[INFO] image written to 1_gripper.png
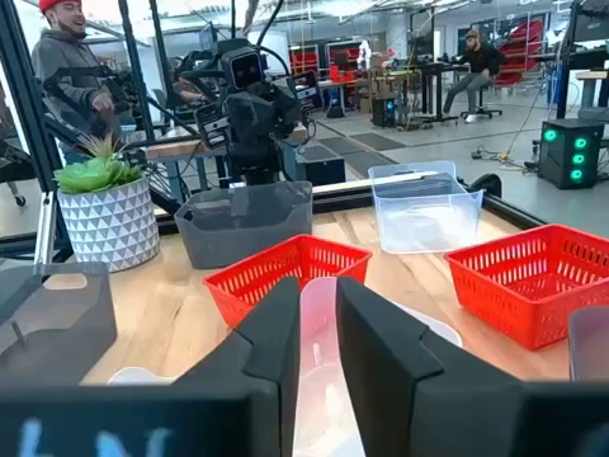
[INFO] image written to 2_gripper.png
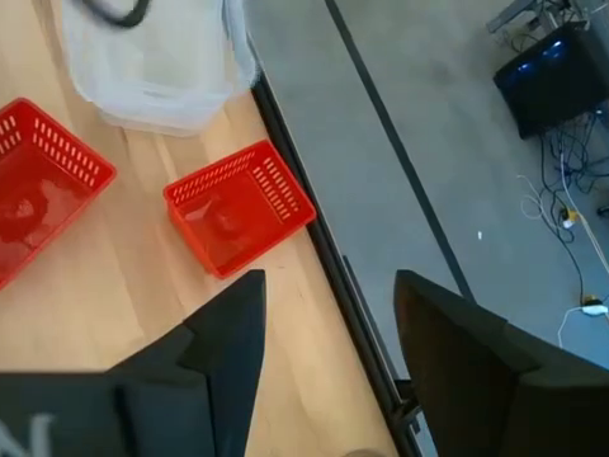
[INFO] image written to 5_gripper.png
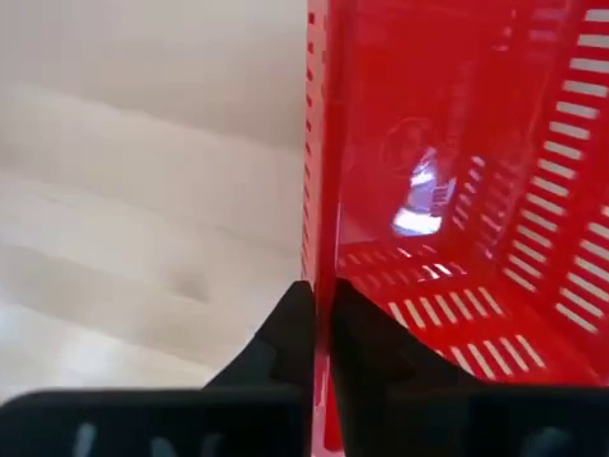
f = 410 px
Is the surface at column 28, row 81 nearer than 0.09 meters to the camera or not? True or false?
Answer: false
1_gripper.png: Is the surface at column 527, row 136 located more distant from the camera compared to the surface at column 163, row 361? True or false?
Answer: true
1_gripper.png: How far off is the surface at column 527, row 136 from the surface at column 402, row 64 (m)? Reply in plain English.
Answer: approx 1.61 meters
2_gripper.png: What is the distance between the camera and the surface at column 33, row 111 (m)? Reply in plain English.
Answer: 0.38 meters, roughly.
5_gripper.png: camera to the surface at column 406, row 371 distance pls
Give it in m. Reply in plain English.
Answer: Roughly 0.06 meters.
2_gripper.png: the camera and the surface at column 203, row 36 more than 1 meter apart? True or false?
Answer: false
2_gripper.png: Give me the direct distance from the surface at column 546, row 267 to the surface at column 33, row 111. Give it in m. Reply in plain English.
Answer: 2.59 meters or so.
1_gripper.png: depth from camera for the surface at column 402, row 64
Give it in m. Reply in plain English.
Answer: The surface at column 402, row 64 sits about 4.97 meters away.
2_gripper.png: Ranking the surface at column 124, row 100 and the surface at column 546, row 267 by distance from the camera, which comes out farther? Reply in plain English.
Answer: The surface at column 546, row 267 is the farther one.
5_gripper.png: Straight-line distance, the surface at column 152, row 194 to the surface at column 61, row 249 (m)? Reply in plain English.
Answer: Somewhere around 0.08 meters.
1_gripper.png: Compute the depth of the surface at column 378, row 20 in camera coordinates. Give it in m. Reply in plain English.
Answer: Roughly 4.79 meters.
